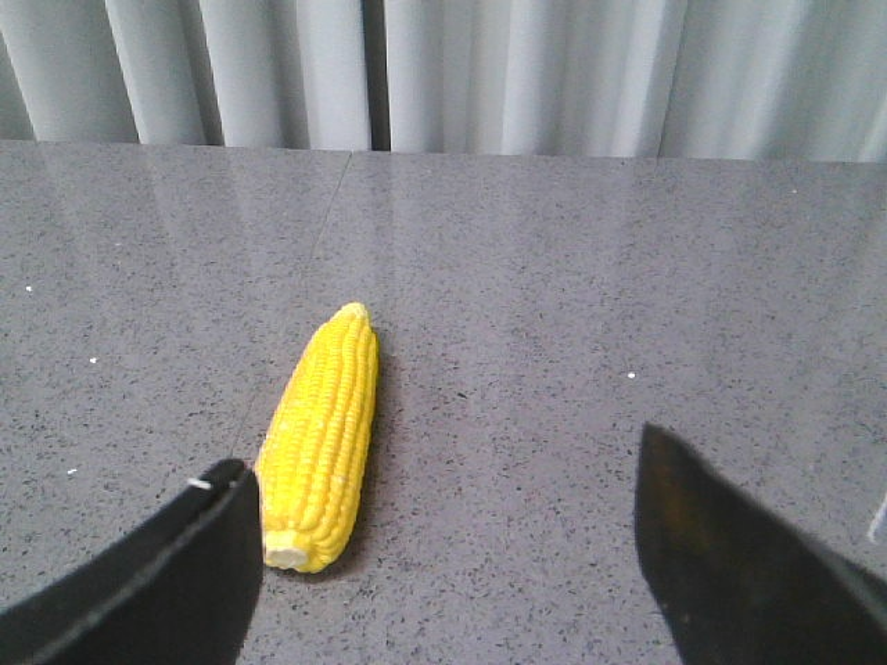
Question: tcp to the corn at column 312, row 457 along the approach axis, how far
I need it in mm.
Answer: about 166mm

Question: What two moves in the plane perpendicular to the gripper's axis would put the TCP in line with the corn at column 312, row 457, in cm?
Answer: 6.1cm left, 9.6cm down

